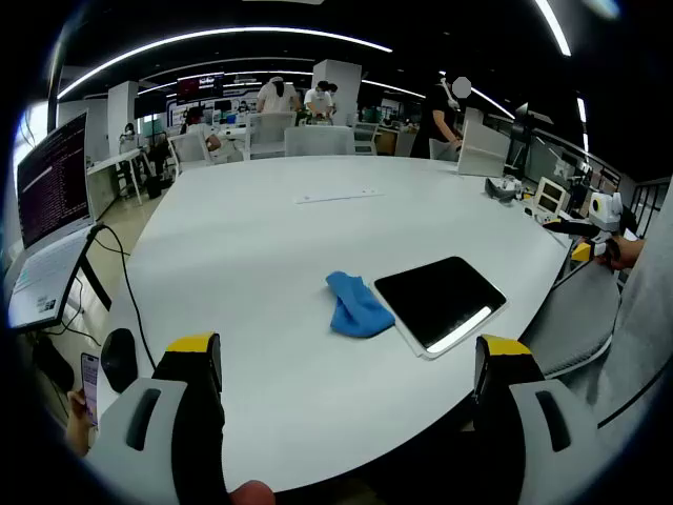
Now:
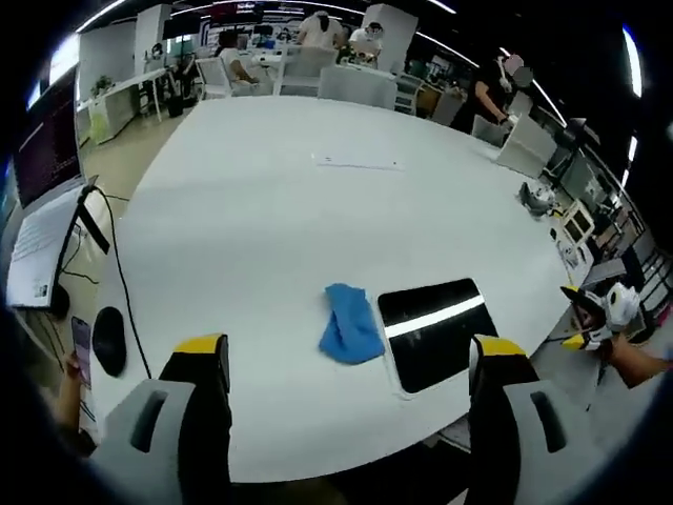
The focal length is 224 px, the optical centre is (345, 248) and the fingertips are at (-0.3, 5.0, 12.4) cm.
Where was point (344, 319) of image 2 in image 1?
[350, 300]
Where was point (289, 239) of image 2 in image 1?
[284, 255]
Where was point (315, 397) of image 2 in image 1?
[338, 373]
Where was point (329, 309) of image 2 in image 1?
[333, 298]
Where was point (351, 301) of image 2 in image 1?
[352, 286]
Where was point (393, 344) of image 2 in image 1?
[402, 315]
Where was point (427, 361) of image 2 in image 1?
[440, 323]
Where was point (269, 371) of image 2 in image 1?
[286, 358]
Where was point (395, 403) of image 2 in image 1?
[421, 364]
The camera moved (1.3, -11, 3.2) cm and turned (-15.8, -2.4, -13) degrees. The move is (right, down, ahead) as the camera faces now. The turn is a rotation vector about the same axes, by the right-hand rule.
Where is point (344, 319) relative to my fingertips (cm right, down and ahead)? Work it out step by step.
In image 1: (350, 300)
Lens distortion: small
With the camera's turn undone = (350, 300) rotated by (15.8, 2.4, 13) degrees = (354, 239)
Parallax in y = 239 - 319 = -80 px
Pixels from centre = 239 - 248 = -9 px
Depth = (focal length * move down - pixels from centre * move ahead) / parallax = (224 * (-11) - (-9) * 3.2) / (-80) = (-2464 - (-28.8)) / (-80) = -2435.2 / (-80) = 30.4 cm
Right of the camera: about -0.1 cm
Down from the camera: about 10.0 cm
From the fingertips = (right, down, depth) - fingertips = (-0.1, 10.0, 30.4) - (-0.3, 5.0, 12.4) = (0.2, 5.0, 18.0) cm
Between the fingers? no
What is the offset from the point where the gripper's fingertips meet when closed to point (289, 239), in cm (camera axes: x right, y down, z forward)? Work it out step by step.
In image 1: (284, 255)
Lens distortion: small
With the camera's turn undone = (284, 255) rotated by (15.8, 2.4, 13) degrees = (299, 179)
Parallax in y = 179 - 239 = -60 px
Pixels from centre = 179 - 248 = -69 px
Depth = (focal length * move down - pixels from centre * move ahead) / parallax = (224 * (-11) - (-69) * 3.2) / (-60) = (-2464 - (-220.8)) / (-60) = -2243.2 / (-60) = 37.4 cm
Right of the camera: about -9.5 cm
Down from the camera: about -1.6 cm
From the fingertips = (right, down, depth) - fingertips = (-9.5, -1.6, 37.4) - (-0.3, 5.0, 12.4) = (-9.2, -6.6, 25.0) cm
Between the fingers? no
